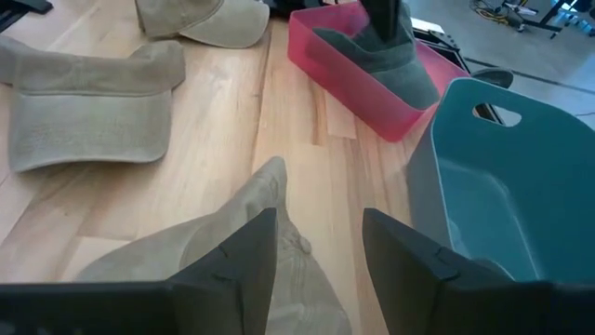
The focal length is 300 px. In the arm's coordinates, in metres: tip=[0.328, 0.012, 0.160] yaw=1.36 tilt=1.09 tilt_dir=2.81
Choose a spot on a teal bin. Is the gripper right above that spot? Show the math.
Teal bin: pixel (500, 178)
Spot straight below the gripper: (256, 334)
Offset right in the picture ≈ 0.321 m
Offset up in the picture ≈ 0.211 m
Picture right, in the arm's axes = (cos(yaw), sin(yaw)) = (cos(1.36), sin(1.36)) = (0.209, 0.978)
Picture up, in the arm's axes = (-sin(yaw), cos(yaw)) = (-0.978, 0.209)
Move = offset right × picture right + offset up × picture up = 0.321 × (0.209, 0.978) + 0.211 × (-0.978, 0.209) = (-0.139, 0.358) m
New position = tip + move = (0.328, 0.012) + (-0.139, 0.358) = (0.189, 0.370) m
Length of the move = √((-0.139)² + 0.358²) = 0.384 m
Lined up (within 0.02 m)? 0.384 ≥ 0.02, so no
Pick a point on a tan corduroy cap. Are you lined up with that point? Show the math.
Tan corduroy cap: pixel (307, 312)
Spot straight below the gripper: (256, 334)
Offset right in the picture ≈ 0.042 m
Offset up in the picture ≈ 0.020 m
Picture right, in the arm's axes = (cos(yaw), sin(yaw)) = (cos(1.36), sin(1.36)) = (0.209, 0.978)
Picture up, in the arm's axes = (-sin(yaw), cos(yaw)) = (-0.978, 0.209)
Move = offset right × picture right + offset up × picture up = 0.042 × (0.209, 0.978) + 0.020 × (-0.978, 0.209) = (-0.011, 0.045) m
New position = tip + move = (0.328, 0.012) + (-0.011, 0.045) = (0.317, 0.057) m
Length of the move = √((-0.011)² + 0.045²) = 0.046 m
Lined up (within 0.02 m)? 0.046 ≥ 0.02, so no
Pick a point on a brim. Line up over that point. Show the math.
Brim: pixel (69, 128)
Spot straight below the gripper: (256, 334)
Offset right in the picture ≈ -0.186 m
Offset up in the picture ≈ 0.141 m
Picture right, in the arm's axes = (cos(yaw), sin(yaw)) = (cos(1.36), sin(1.36)) = (0.209, 0.978)
Picture up, in the arm's axes = (-sin(yaw), cos(yaw)) = (-0.978, 0.209)
Move = offset right × picture right + offset up × picture up = -0.186 × (0.209, 0.978) + 0.141 × (-0.978, 0.209) = (-0.177, -0.152) m
New position = tip + move = (0.328, 0.012) + (-0.177, -0.152) = (0.151, -0.140) m
Length of the move = √((-0.177)² + (-0.152)²) = 0.233 m
Lined up before moving (within 0.02 m)? 0.233 ≥ 0.02, so no
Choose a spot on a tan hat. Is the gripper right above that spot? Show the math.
Tan hat: pixel (224, 23)
Spot straight below the gripper: (256, 334)
Offset right in the picture ≈ -0.095 m
Offset up in the picture ≈ 0.413 m
Picture right, in the arm's axes = (cos(yaw), sin(yaw)) = (cos(1.36), sin(1.36)) = (0.209, 0.978)
Picture up, in the arm's axes = (-sin(yaw), cos(yaw)) = (-0.978, 0.209)
Move = offset right × picture right + offset up × picture up = -0.095 × (0.209, 0.978) + 0.413 × (-0.978, 0.209) = (-0.424, -0.007) m
New position = tip + move = (0.328, 0.012) + (-0.424, -0.007) = (-0.096, 0.005) m
Length of the move = √((-0.424)² + (-0.007)²) = 0.424 m
Lined up (within 0.02 m)? 0.424 ≥ 0.02, so no
